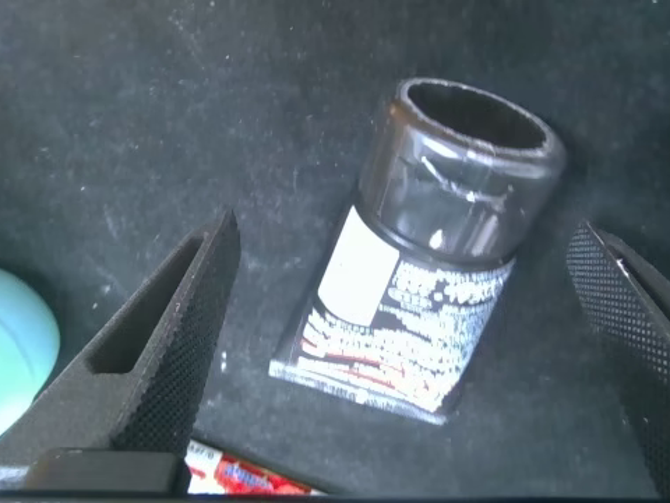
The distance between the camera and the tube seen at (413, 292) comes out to 120 mm.
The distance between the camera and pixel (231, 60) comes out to 140 mm.
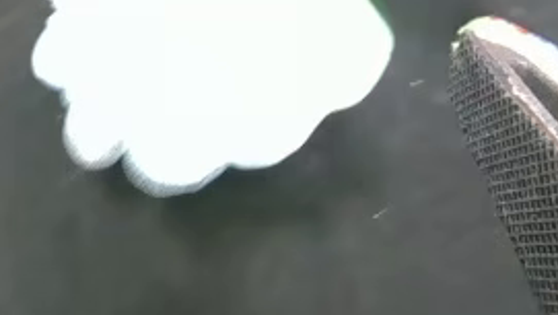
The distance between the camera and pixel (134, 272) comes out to 286 mm.
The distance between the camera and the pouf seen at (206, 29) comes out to 245 mm.
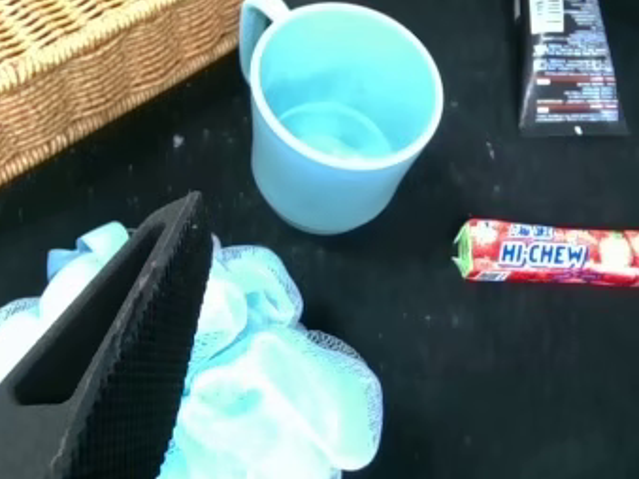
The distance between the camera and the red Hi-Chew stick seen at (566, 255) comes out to 312 mm.
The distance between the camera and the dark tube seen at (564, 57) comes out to 358 mm.
